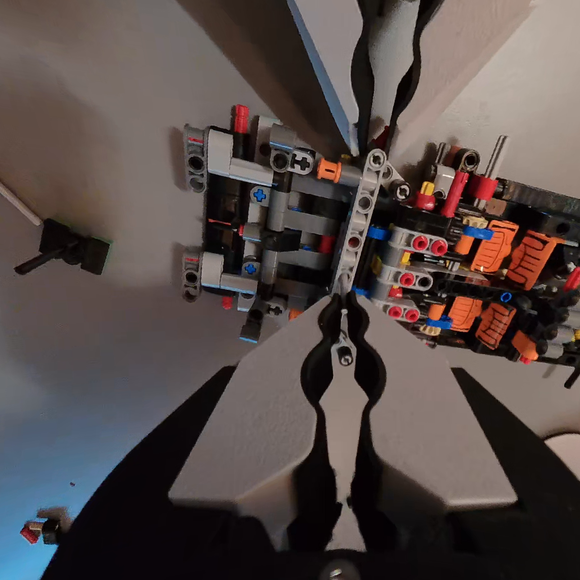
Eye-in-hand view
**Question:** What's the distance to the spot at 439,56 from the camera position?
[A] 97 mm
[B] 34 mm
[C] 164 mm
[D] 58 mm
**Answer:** A

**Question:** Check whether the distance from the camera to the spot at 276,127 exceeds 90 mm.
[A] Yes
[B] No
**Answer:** A

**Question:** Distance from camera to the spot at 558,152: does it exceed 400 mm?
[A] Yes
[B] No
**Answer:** B

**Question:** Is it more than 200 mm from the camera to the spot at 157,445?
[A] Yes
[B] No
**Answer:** B

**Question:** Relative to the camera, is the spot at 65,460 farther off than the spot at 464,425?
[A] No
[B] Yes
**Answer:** B

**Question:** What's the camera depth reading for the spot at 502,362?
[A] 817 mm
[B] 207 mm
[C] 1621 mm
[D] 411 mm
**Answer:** B

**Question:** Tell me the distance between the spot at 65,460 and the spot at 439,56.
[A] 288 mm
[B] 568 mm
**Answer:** A

